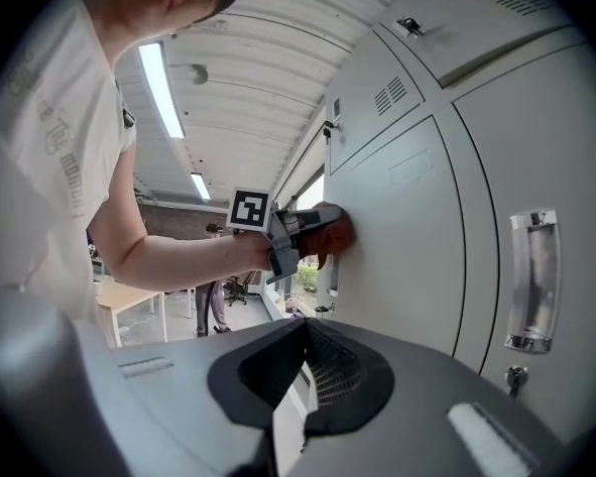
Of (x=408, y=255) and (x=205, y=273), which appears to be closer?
(x=408, y=255)

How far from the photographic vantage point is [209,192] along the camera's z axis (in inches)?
142.34

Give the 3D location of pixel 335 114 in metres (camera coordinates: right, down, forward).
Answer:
(0.105, -0.367, 0.372)

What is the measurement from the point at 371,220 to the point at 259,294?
14.233ft

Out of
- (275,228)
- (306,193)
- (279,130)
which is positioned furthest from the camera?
(306,193)

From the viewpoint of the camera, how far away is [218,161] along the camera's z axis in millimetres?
2641

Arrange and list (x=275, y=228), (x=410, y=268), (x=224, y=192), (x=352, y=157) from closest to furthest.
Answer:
(x=410, y=268), (x=275, y=228), (x=352, y=157), (x=224, y=192)

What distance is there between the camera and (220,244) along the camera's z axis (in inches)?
9.87

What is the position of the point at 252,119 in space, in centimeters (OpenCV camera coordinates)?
(-61.5, -158.4, 171.4)

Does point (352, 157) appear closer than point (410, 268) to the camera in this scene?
No

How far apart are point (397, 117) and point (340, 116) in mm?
226

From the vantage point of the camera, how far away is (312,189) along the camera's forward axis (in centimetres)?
273.3

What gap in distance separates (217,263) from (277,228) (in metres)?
0.12

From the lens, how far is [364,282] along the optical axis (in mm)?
216

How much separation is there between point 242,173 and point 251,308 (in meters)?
3.12

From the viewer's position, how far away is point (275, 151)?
94.49 inches

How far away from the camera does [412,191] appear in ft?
0.51

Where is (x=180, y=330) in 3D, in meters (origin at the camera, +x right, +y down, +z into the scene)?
(-2.118, 1.595, 2.069)

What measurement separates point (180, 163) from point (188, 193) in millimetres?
1681

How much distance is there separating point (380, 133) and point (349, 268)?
24.2 centimetres

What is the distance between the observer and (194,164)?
2.68 metres

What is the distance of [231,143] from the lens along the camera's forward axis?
2.17 m

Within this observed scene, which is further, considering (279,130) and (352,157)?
(279,130)
